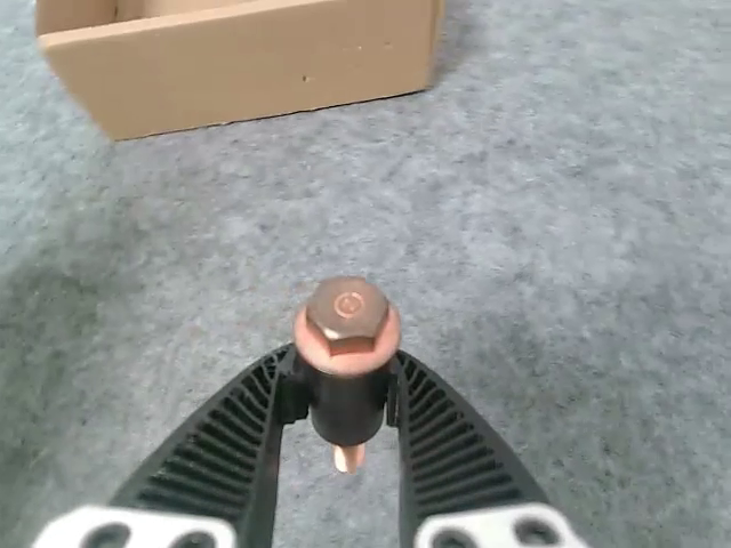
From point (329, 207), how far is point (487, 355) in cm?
10.7

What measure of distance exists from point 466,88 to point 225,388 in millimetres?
243

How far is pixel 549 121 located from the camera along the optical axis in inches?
11.10

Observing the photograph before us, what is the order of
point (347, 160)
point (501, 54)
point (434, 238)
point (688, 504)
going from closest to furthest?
1. point (688, 504)
2. point (434, 238)
3. point (347, 160)
4. point (501, 54)

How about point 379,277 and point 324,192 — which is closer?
point 379,277

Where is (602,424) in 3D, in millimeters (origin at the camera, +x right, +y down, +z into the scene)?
(99, 64, 214)

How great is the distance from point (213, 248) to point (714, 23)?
31.9 centimetres

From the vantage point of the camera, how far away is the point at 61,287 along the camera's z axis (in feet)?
0.84

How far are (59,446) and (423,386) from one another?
188 mm

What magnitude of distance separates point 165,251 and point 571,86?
0.24 m

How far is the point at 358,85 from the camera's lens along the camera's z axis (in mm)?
282

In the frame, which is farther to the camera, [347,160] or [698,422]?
[347,160]

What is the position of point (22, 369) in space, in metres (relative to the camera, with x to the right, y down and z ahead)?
(-0.156, 0.047, 0.240)

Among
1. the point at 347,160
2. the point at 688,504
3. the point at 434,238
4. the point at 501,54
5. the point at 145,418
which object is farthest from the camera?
the point at 501,54

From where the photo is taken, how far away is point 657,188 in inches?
10.23

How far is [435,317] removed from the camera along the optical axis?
0.24 meters

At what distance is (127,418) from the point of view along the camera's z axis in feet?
0.75

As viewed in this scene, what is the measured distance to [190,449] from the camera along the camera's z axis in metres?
0.09

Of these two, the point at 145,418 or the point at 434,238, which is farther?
the point at 434,238

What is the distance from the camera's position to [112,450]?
0.22 metres

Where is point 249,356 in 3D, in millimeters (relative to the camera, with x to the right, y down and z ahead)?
(-50, 41, 236)

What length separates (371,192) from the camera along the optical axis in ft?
0.89

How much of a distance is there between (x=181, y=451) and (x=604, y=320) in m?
0.20
